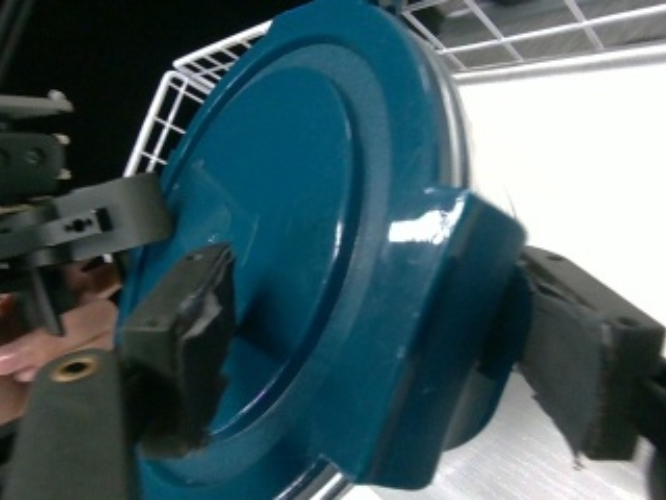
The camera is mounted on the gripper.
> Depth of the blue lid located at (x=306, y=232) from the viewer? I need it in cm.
10.5 centimetres.
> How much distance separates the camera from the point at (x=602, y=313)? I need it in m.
0.065 metres.
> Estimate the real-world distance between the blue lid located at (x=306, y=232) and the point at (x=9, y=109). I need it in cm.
19.1 centimetres.
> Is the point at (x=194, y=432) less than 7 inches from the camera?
Yes.
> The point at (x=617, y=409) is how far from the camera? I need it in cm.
6.6 centimetres.
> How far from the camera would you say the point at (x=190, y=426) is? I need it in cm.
7.2 centimetres.
